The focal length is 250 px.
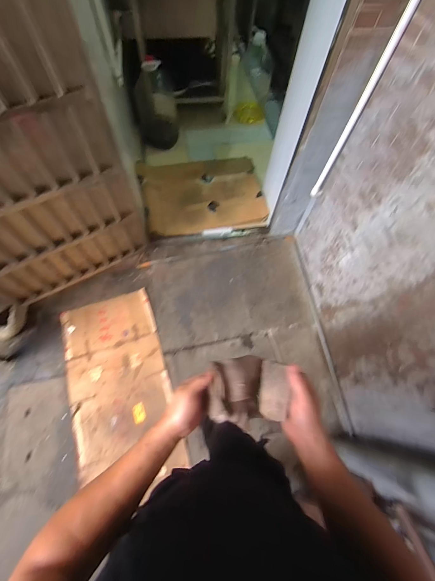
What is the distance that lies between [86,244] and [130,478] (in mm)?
1109

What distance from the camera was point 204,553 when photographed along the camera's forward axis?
446mm

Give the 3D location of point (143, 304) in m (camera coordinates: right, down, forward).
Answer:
(-0.473, 0.090, 1.583)

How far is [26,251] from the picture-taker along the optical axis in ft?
3.47

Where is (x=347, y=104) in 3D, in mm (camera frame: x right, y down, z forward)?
(489, -696, 931)

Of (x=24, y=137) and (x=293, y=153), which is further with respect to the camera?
(x=293, y=153)

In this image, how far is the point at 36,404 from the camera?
1.32m

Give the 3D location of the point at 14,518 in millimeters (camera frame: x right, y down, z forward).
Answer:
(-887, 997, 1083)

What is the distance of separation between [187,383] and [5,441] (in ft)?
4.58

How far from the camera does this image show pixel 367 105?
0.89 meters

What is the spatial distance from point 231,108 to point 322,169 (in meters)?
1.31

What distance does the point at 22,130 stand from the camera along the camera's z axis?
0.74 metres

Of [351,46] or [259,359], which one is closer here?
[259,359]

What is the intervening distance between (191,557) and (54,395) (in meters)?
1.25

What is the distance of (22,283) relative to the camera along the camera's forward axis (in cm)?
120.2

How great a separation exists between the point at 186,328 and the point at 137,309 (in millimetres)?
353

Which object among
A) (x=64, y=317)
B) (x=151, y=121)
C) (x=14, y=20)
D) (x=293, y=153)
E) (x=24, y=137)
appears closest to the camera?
(x=14, y=20)

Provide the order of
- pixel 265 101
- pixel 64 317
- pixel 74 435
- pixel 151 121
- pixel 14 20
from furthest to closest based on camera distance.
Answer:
pixel 265 101 > pixel 151 121 > pixel 64 317 > pixel 74 435 > pixel 14 20

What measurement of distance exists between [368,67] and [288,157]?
0.40 m

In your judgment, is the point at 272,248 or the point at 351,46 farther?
the point at 272,248

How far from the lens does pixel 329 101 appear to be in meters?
0.92

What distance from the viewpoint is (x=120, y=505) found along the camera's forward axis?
0.37 metres

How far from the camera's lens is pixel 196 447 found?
126.5 cm
